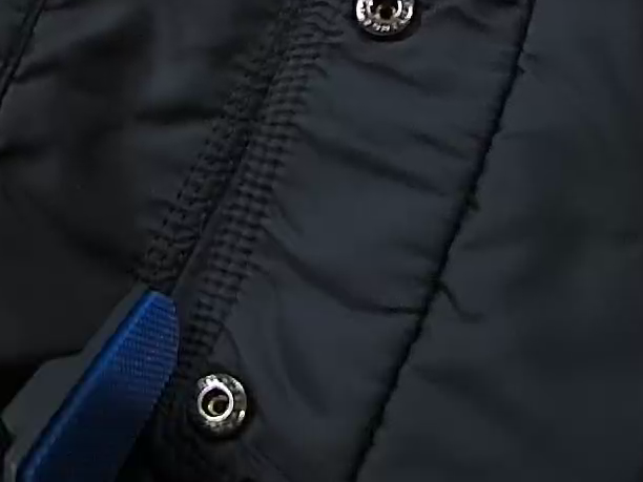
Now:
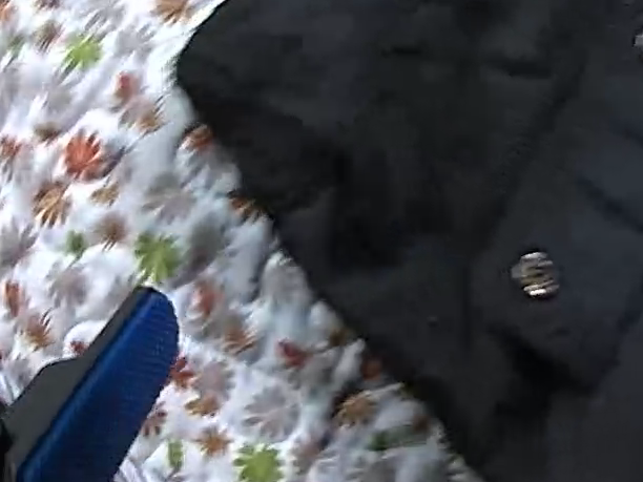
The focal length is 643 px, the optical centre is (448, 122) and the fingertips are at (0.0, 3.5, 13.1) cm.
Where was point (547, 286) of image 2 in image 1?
[233, 419]
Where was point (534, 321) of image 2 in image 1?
[217, 476]
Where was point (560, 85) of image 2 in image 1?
[240, 117]
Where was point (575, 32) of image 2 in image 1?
[259, 30]
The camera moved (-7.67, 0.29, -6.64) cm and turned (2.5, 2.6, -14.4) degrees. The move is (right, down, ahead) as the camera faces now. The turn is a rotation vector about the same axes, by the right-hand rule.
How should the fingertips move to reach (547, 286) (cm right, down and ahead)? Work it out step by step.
Match in image 1: (233, 419)
Lens distortion: large, but it has little effect on this depth
Without the rotation = (233, 419) rotated by (-2.5, -2.6, 14.4) degrees = (122, 390)
Parallax in x = 122 - 547 = -425 px
Pixels from centre = 122 - 448 = -326 px
Depth = (focal length * move right - pixels from centre * move ahead) / parallax = (643 * (-7.67) - (-326) * (-6.64)) / (-425) = (-4931.81 - 2164.64) / (-425) = -7096.45 / (-425) = 16.7 cm
Right of the camera ≈ 2.7 cm
Down from the camera ≈ 4.4 cm
Offset = (right, down, depth) - fingertips = (2.7, 4.4, 16.7) - (0.0, 3.5, 13.1) = (2.7, 0.9, 3.6) cm
Would the fingertips close on that exact spot? no
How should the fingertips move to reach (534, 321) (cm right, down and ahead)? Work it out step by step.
Match in image 1: (217, 476)
Lens distortion: too large to triangulate
Depth ≈ 15.3 cm
Right of the camera ≈ 2.1 cm
Down from the camera ≈ 4.9 cm
Offset = (right, down, depth) - fingertips = (2.1, 4.9, 15.3) - (0.0, 3.5, 13.1) = (2.1, 1.4, 2.2) cm
Would the fingertips close on that exact spot? no
